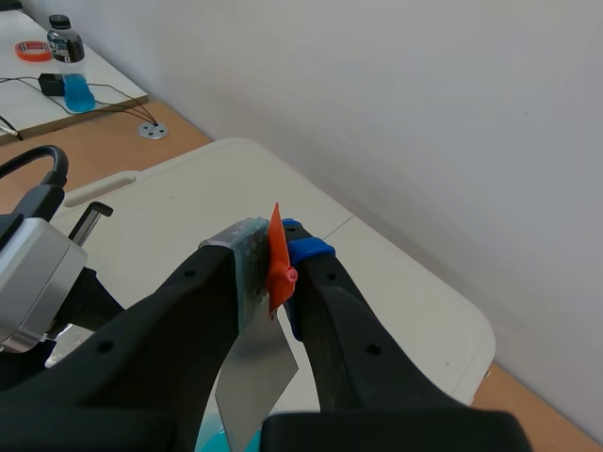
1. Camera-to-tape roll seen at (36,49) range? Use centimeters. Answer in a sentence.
From the viewpoint of this photo, the tape roll seen at (36,49) is 107.2 centimetres away.
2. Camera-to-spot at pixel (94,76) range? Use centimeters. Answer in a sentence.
From the viewpoint of this photo, the spot at pixel (94,76) is 105.7 centimetres away.
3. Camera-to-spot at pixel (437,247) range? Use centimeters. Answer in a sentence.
From the viewpoint of this photo, the spot at pixel (437,247) is 68.2 centimetres away.
